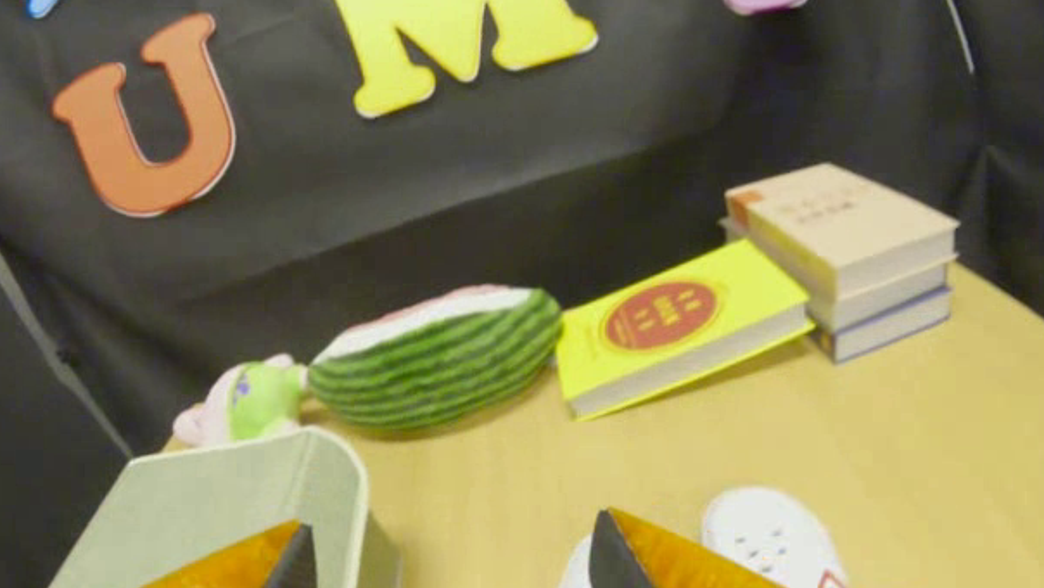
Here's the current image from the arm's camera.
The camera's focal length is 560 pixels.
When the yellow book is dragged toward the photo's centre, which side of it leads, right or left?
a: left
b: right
a: left
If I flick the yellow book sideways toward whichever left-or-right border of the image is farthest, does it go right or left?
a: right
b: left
b: left
